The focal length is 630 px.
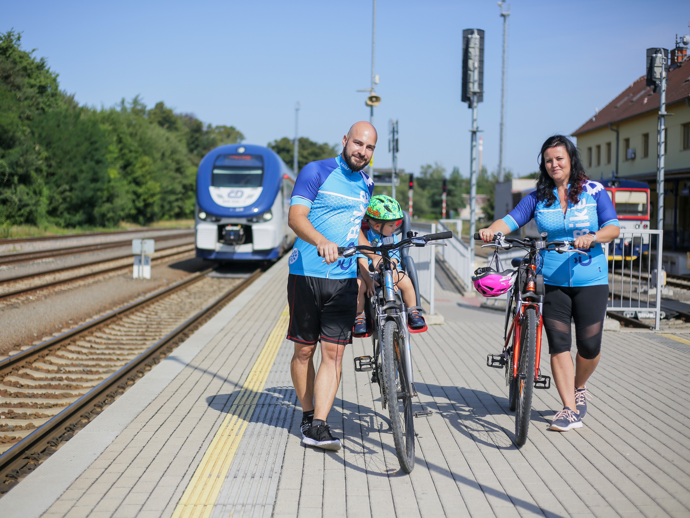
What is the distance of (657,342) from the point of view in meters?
7.70

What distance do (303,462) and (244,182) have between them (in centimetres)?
1476

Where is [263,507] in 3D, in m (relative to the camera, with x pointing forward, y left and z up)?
(3.17, 0.41, -1.25)

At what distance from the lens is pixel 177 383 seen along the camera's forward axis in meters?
5.63

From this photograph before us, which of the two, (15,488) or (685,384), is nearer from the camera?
(15,488)

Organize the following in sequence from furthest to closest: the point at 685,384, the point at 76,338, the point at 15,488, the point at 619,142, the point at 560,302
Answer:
the point at 619,142, the point at 76,338, the point at 685,384, the point at 560,302, the point at 15,488

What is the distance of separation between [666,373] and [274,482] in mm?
4334

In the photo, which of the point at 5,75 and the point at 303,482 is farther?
the point at 5,75

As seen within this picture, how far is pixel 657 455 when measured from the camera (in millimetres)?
3924

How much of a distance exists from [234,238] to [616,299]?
997cm

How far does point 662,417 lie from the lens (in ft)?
15.4

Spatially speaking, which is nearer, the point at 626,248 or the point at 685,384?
the point at 685,384

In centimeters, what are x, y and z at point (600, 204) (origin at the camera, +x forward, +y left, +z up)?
(441, -177, 38)

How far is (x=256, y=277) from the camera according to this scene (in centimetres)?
1723

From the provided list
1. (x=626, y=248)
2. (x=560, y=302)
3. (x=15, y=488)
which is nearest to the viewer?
(x=15, y=488)

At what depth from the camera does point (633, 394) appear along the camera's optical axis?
532cm

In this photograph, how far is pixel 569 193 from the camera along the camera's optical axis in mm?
4391

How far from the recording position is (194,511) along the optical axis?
3115 millimetres

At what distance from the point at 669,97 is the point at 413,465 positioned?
1283 inches

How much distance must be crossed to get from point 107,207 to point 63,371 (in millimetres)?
37872

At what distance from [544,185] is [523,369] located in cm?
134

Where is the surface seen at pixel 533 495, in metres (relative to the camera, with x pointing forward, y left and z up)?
(3.38, -1.00, -1.25)

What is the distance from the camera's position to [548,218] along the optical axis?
4463 mm
